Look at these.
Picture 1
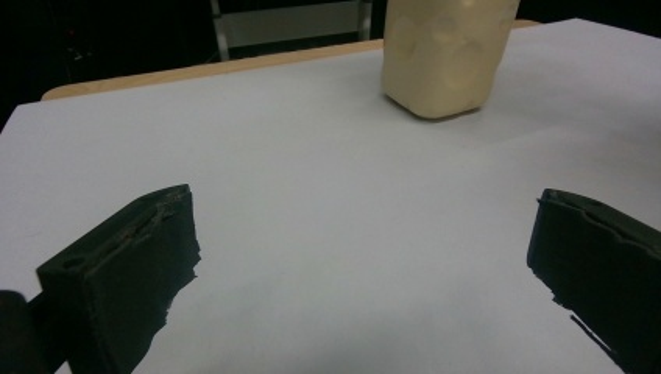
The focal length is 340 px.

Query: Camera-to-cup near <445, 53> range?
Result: 25 centimetres
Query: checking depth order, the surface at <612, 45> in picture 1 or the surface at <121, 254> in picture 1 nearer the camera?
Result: The surface at <121, 254> in picture 1
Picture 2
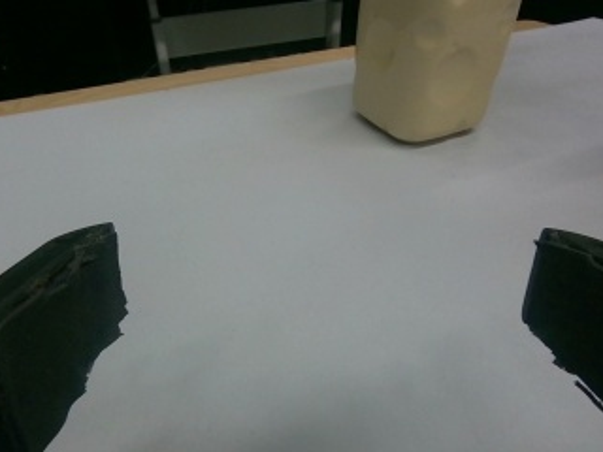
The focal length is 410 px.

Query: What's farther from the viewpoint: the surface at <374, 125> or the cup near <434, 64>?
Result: The surface at <374, 125>
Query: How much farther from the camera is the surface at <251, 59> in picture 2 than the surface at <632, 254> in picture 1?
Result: 167 centimetres
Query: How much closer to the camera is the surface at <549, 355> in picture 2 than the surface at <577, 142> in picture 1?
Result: 10 centimetres
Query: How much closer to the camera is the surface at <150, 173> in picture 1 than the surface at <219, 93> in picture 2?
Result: 14 centimetres
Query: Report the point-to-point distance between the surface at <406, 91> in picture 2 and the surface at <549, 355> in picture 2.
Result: 18 centimetres
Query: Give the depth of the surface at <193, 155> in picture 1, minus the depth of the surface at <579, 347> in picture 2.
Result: 18 centimetres
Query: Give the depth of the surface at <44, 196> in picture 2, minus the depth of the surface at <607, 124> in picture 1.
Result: -5 centimetres
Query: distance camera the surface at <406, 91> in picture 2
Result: 27 centimetres
